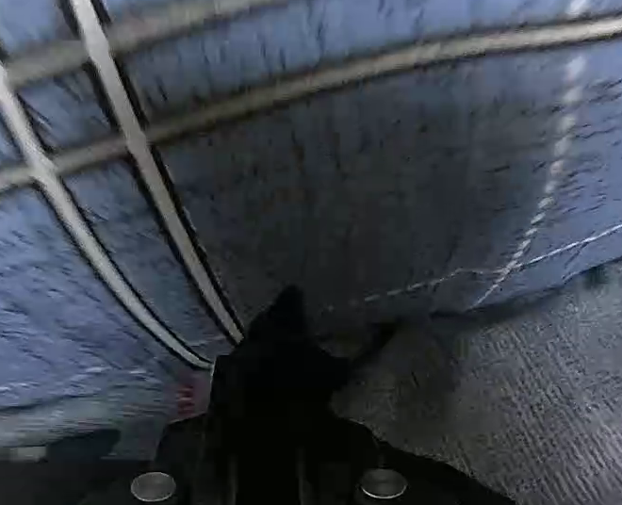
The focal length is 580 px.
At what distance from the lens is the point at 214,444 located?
0.091m

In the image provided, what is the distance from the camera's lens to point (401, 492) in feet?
0.267

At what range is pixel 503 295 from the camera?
15.4cm

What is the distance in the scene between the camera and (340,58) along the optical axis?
76mm

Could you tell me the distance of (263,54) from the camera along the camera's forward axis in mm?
73

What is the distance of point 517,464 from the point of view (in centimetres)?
13.6

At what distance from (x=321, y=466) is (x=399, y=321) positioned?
67 mm

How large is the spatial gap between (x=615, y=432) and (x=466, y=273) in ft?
0.213

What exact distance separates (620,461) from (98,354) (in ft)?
0.451

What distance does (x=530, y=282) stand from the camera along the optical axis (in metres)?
0.152

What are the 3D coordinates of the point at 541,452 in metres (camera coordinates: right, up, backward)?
(0.061, -0.052, -0.137)

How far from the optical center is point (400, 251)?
0.121 metres

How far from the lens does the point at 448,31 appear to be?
0.076 meters

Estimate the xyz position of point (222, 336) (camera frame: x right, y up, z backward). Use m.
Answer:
(-0.020, -0.019, -0.130)

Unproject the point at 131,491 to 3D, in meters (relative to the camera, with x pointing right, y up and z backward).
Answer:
(-0.026, -0.036, -0.078)

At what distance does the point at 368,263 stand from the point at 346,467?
4.6cm
